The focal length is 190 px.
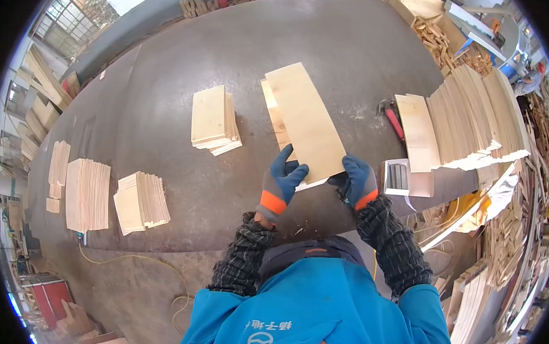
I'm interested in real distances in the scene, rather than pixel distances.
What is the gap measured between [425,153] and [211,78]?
3.353 feet

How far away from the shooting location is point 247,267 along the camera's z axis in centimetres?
37.7

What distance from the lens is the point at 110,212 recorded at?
2.468 feet

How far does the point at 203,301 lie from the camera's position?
30.6cm

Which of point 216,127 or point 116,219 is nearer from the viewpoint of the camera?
point 216,127

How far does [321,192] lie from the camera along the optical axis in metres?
0.651

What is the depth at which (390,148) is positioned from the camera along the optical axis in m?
0.662

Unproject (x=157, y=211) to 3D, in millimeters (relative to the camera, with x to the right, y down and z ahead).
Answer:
(-450, 144, 626)

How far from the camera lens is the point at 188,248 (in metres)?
0.684

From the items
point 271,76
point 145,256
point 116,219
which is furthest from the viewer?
point 145,256

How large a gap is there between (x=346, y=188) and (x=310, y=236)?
0.964ft

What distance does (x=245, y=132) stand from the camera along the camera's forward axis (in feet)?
2.408

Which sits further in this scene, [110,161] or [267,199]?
[110,161]

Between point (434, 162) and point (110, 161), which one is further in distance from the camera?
point (110, 161)

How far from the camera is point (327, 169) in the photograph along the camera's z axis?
43.1 cm

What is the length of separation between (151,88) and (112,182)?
0.573 metres

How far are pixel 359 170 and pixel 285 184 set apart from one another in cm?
16.5

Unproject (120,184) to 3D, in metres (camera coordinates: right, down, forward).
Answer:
(-0.577, 0.039, 0.545)

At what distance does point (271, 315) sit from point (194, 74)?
40.71 inches

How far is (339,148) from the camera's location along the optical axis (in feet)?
1.427

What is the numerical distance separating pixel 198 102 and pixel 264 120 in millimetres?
269

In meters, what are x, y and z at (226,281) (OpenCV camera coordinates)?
(-0.109, 0.237, 0.363)

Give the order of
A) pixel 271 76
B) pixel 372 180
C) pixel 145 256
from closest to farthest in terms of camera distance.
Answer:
pixel 372 180 → pixel 271 76 → pixel 145 256
